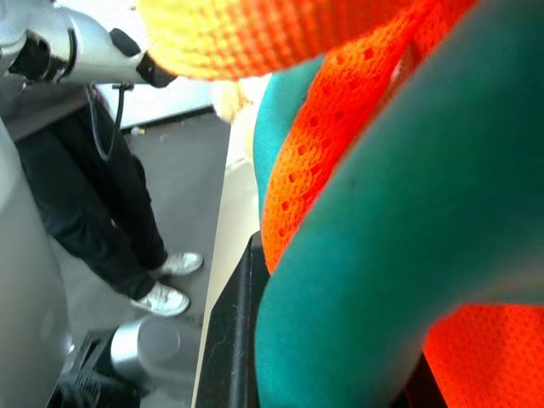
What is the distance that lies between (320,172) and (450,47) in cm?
2.8

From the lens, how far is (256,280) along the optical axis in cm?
6.8

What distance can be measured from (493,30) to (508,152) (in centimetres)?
1.6

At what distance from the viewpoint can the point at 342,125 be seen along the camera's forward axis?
0.214 ft

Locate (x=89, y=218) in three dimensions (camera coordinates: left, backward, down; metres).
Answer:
(0.450, -0.843, 0.035)

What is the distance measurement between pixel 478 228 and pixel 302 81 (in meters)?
0.045

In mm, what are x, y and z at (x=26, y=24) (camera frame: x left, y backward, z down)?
(183, -252, -137)

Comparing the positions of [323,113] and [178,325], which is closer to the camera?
[323,113]

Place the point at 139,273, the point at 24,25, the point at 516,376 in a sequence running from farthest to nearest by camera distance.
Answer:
1. the point at 139,273
2. the point at 24,25
3. the point at 516,376

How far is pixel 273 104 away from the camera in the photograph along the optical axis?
78 millimetres

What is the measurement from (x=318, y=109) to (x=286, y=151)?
11 mm

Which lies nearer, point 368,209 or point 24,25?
point 368,209

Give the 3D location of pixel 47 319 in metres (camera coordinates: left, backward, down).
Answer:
(0.146, -0.220, 0.076)

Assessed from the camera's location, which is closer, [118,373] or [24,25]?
[24,25]

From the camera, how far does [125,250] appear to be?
929 millimetres

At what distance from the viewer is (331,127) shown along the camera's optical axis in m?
0.065

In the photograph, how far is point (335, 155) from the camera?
0.205 feet

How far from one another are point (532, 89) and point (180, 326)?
467 mm

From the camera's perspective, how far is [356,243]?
0.163 ft

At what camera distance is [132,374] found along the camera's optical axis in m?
0.364

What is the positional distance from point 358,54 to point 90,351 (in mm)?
408

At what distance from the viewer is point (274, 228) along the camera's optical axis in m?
0.068

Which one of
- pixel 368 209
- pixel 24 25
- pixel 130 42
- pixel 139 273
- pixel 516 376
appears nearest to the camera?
pixel 368 209
